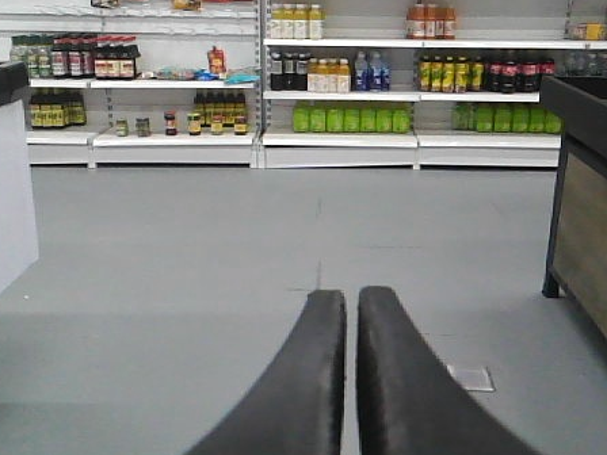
the point at (x=378, y=35) depth from viewpoint: 385 centimeters
the point at (x=576, y=329) camera distance: 207 centimeters
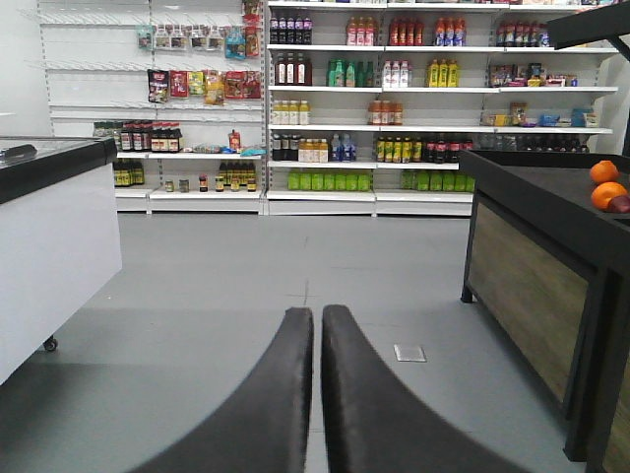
the point at (x=500, y=133) depth from viewpoint: 396 centimeters
the point at (x=311, y=239) camera distance: 334 centimeters
